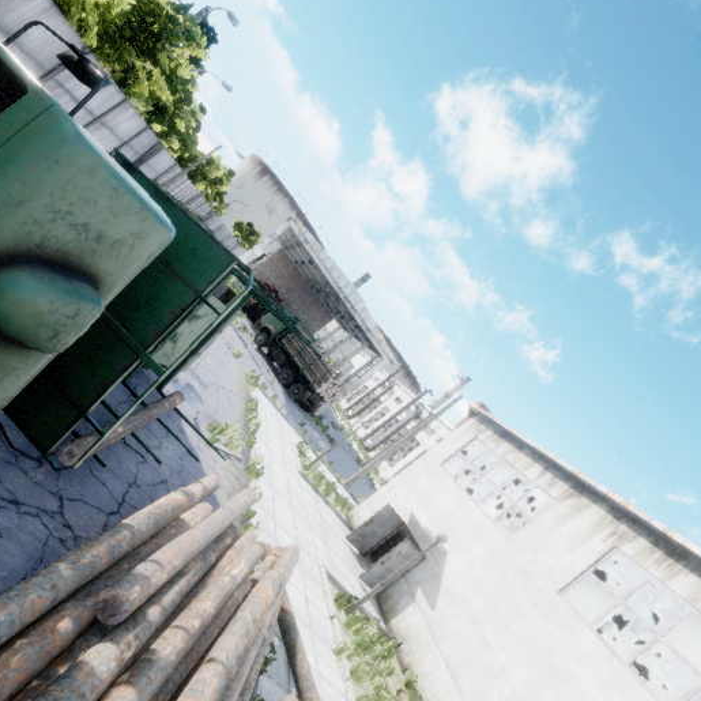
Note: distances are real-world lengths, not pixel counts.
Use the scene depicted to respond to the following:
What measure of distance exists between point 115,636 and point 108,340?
3.29 m

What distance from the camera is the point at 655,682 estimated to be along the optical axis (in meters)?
14.8

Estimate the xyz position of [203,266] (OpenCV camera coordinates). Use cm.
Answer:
(-183, -104, 559)

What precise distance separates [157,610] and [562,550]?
11.9m

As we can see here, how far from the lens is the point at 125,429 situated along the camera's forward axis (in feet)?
23.5

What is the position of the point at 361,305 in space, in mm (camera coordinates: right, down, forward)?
(906, -3439, 34682)

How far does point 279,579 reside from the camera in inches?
232

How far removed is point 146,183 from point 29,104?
2642mm

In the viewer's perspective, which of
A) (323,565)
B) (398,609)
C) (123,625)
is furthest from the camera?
(398,609)

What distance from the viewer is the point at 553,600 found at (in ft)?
36.9

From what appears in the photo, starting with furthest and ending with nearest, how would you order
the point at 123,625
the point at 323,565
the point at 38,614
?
the point at 323,565
the point at 123,625
the point at 38,614

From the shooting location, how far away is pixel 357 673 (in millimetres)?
9100

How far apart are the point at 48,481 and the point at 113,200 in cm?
384

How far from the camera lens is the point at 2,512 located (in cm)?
472

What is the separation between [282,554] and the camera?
7.98m

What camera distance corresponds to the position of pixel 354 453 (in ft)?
152

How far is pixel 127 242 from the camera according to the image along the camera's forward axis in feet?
14.6

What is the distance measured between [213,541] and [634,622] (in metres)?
25.3

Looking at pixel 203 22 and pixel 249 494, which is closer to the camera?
pixel 249 494

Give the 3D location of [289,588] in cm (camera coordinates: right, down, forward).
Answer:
(-137, 536, 952)

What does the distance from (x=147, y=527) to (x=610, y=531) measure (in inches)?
486

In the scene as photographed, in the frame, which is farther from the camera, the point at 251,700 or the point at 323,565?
the point at 323,565

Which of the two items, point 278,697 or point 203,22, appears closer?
point 278,697
